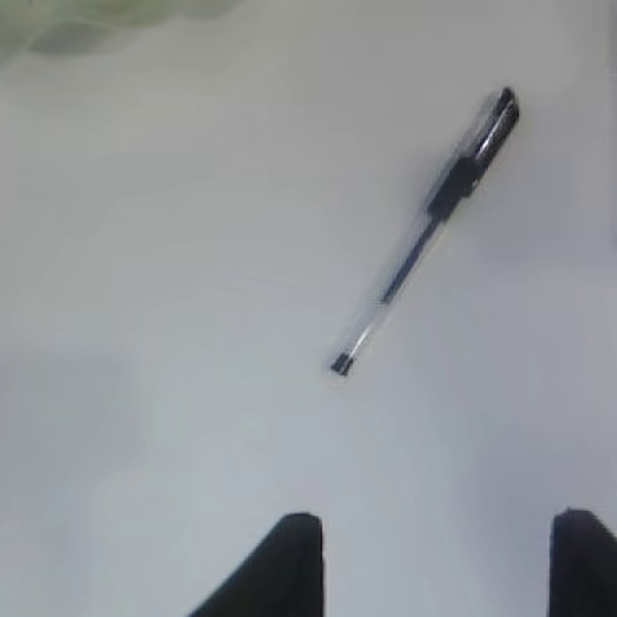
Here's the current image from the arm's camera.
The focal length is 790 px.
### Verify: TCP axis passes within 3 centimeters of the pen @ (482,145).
no

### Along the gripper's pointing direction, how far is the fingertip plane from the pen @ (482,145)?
Depth-wise, along the approach, the pen @ (482,145) lies in front of the fingers by 26.2 centimeters.

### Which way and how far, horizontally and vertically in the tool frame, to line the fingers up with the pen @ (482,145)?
To center the pen @ (482,145) on the tool axis, the gripper moves 2.2 centimeters to the right and 3.5 centimeters up.

